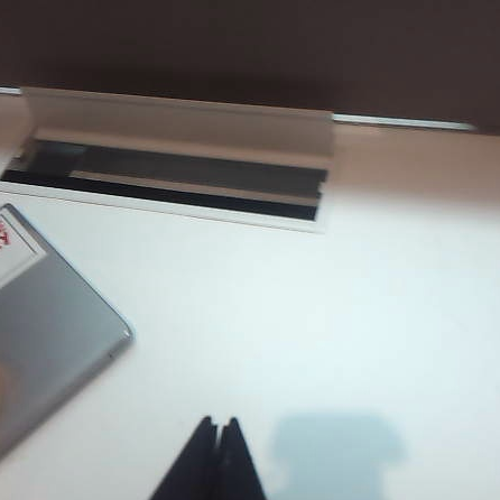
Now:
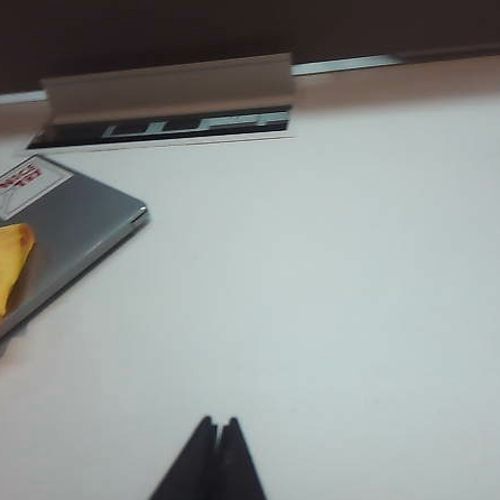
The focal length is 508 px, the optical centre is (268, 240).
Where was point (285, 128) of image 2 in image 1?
[314, 217]
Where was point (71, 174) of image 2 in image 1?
[44, 252]
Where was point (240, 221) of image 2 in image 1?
[244, 371]
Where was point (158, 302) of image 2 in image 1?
[131, 491]
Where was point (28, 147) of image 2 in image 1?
[2, 177]
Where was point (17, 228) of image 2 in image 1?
out of view
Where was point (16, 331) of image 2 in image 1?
out of view
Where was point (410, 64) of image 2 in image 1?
[486, 133]
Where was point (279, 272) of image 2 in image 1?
[284, 479]
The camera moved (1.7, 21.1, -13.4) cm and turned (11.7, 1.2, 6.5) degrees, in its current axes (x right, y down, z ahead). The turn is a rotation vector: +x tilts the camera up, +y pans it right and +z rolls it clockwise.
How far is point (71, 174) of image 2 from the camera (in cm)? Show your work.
In image 1: (44, 252)
Lens distortion: small
With the camera's turn undone = (44, 252) rotated by (-11.7, -1.2, -6.5) degrees = (33, 386)
Parallax in y = 386 - 174 = 212 px
Pixels from centre = 386 - 240 = 146 px
Depth = (focal length * move down - pixels from centre * move ahead) / parallax = (508 * 21.1 - 146 * (-13.4)) / 212 = (10718.8 - (-1956.4)) / 212 = 12675.2 / 212 = 59.8 cm
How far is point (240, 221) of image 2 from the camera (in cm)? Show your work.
In image 1: (244, 371)
Lens distortion: small
With the camera's turn undone = (244, 371) rotated by (-11.7, -1.2, -6.5) degrees = (253, 492)
Parallax in y = 492 - 221 = 271 px
Pixels from centre = 492 - 240 = 252 px
Depth = (focal length * move down - pixels from centre * move ahead) / parallax = (508 * 21.1 - 252 * (-13.4)) / 271 = (10718.8 - (-3376.8)) / 271 = 14095.6 / 271 = 52.0 cm
